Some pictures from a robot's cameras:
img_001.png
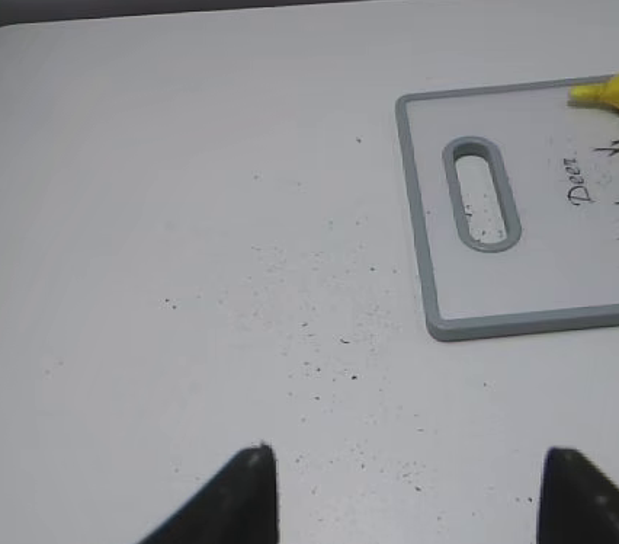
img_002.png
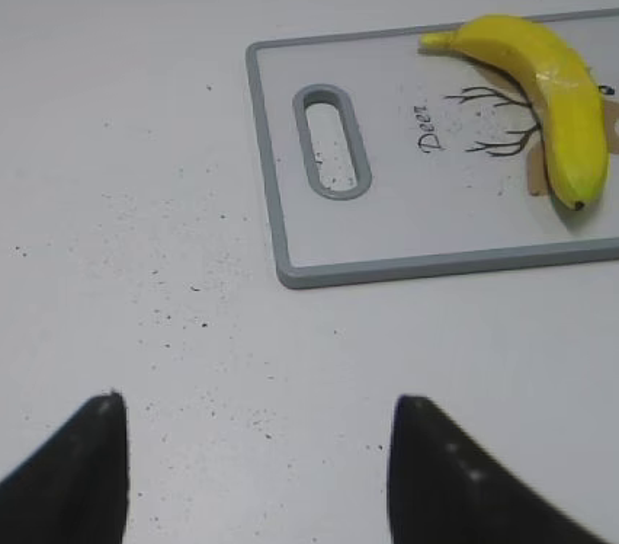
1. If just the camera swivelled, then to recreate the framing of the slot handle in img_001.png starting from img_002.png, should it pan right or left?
Left
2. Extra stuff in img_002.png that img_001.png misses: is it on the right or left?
Right
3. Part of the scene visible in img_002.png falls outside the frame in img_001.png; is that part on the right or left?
Right
